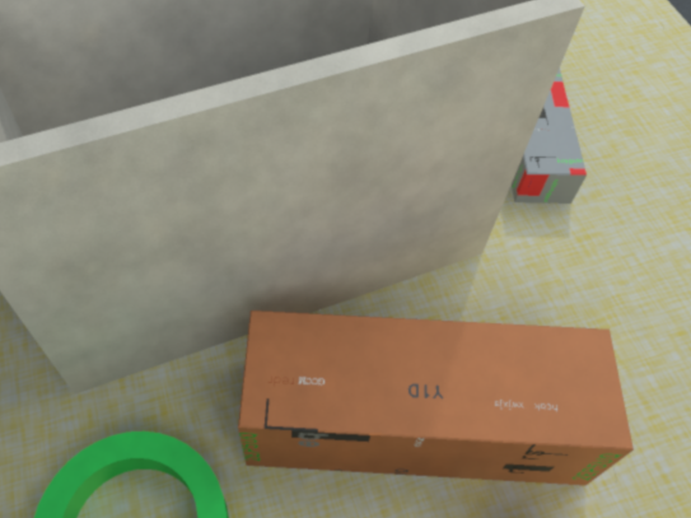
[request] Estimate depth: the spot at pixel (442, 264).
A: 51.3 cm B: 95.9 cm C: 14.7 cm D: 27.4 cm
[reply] A: 51.3 cm
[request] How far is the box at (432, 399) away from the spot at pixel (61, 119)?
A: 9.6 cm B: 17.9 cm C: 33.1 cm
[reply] C: 33.1 cm
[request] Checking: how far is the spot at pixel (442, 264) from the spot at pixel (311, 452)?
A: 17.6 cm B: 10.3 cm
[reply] A: 17.6 cm
